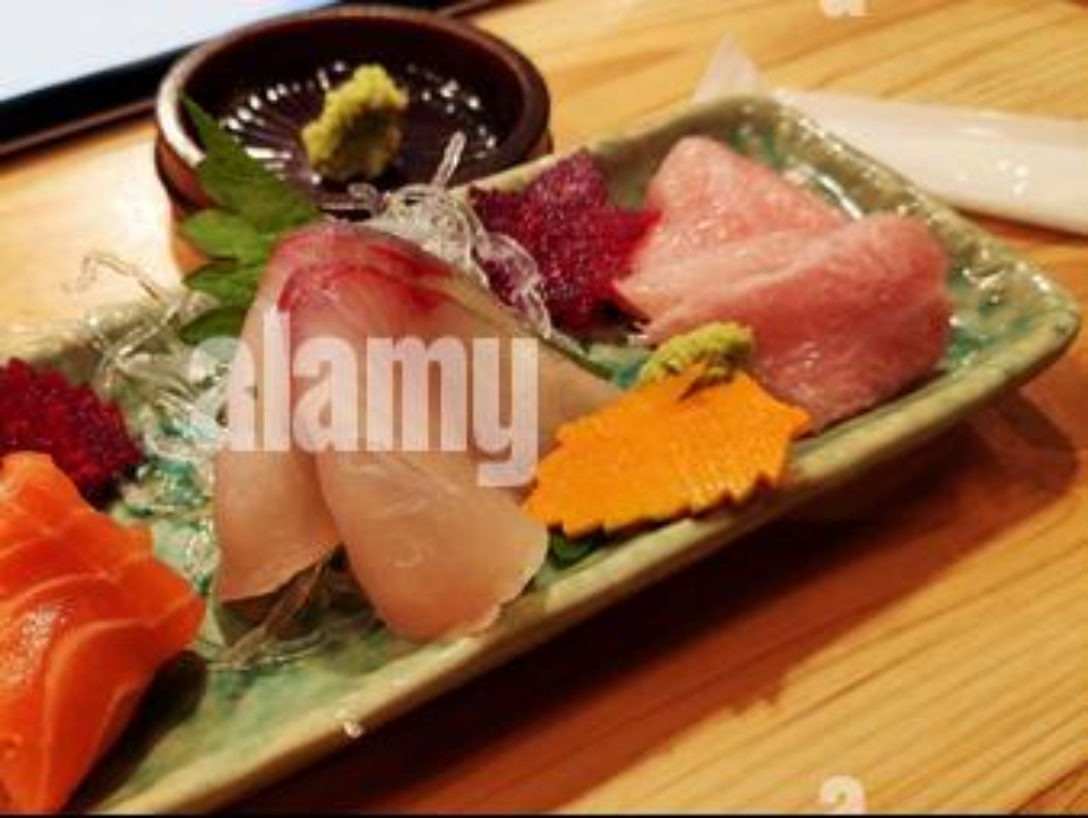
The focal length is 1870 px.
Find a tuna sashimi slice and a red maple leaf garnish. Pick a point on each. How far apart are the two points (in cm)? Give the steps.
Tuna sashimi slice: pixel (825, 310), depth ≈ 38.8 cm
Red maple leaf garnish: pixel (11, 420), depth ≈ 37.2 cm
Gap across the image ≈ 16.7 cm
Depth gap = 38.8 - 37.2 = 1.6 cm
Straight-line distance = √(gap across the image² + depth gap²) = √(16.7² + 1.6²) = 16.8 cm
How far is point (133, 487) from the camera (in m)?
0.39
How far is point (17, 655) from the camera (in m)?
0.32
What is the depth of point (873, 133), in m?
0.48
